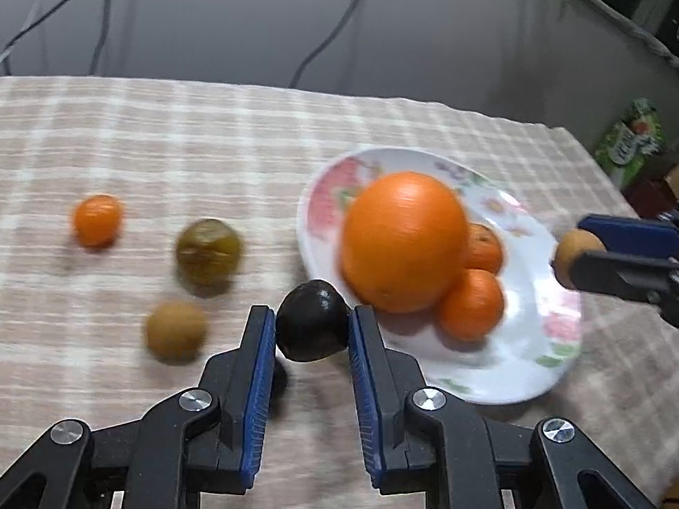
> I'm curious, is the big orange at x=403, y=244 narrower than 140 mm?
yep
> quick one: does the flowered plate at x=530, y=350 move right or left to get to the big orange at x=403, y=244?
left
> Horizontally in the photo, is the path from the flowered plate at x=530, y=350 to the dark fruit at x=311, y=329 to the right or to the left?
left
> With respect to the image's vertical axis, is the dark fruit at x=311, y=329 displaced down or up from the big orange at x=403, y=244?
down
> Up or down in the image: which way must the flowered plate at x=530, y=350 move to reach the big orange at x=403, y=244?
up
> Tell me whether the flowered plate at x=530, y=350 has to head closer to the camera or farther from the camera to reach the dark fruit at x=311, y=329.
closer
